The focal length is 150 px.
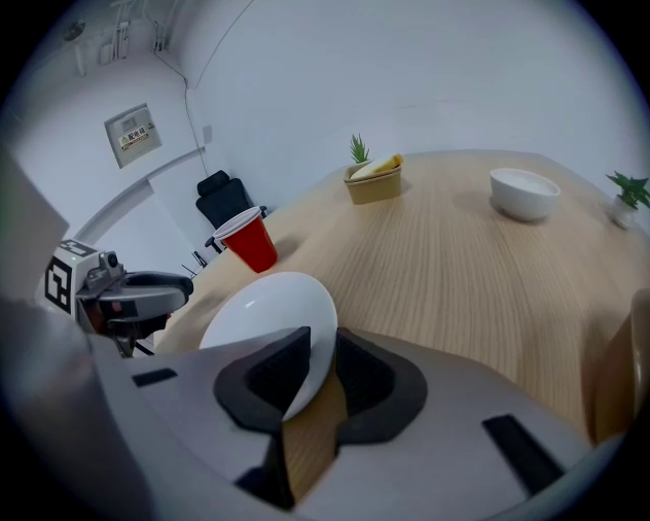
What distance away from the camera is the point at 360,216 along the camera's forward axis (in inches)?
9.94

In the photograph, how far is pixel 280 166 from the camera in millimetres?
1047

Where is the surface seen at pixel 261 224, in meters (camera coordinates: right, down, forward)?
(-0.087, -0.049, 0.201)

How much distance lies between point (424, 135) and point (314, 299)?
841mm

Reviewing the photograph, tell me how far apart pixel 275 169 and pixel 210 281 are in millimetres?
1141

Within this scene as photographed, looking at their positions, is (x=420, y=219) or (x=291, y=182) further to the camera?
(x=291, y=182)

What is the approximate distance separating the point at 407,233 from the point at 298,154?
1.038 metres

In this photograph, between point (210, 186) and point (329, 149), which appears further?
point (210, 186)

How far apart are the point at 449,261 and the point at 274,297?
181 mm

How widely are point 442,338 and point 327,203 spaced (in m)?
0.343

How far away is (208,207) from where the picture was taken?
4.336 ft

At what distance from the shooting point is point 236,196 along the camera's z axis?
4.680ft

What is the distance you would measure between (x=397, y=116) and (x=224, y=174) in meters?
1.642

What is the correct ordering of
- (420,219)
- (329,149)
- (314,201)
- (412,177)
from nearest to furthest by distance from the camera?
(420,219), (412,177), (314,201), (329,149)

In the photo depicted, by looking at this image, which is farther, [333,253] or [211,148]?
[211,148]

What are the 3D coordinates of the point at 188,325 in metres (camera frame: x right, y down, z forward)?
(-0.213, 0.105, 0.188)

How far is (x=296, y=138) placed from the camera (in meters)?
0.828

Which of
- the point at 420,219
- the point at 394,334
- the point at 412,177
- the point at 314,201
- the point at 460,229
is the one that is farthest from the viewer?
the point at 314,201

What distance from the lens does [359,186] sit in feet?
0.872

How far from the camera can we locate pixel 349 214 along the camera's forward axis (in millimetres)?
274

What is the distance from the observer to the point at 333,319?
120 mm

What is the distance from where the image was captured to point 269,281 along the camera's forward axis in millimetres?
166

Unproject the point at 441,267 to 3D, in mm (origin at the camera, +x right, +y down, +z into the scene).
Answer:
(109, 7, 125)
